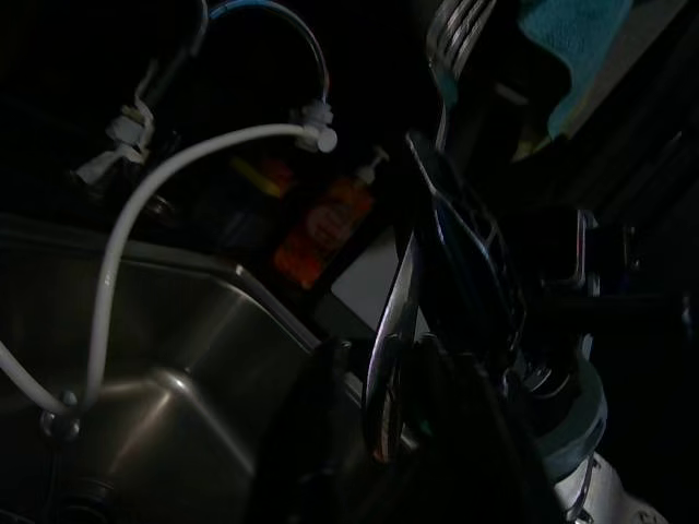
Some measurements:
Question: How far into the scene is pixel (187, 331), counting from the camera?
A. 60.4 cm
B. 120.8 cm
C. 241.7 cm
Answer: A

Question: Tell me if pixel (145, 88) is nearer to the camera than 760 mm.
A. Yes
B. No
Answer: A

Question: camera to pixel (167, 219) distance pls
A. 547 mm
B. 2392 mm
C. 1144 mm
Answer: A

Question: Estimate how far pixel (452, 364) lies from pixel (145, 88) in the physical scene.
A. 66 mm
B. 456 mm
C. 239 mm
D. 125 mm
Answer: B

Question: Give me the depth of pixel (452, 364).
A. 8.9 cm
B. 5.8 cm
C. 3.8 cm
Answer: A

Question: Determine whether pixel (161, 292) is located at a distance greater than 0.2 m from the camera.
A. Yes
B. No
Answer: A

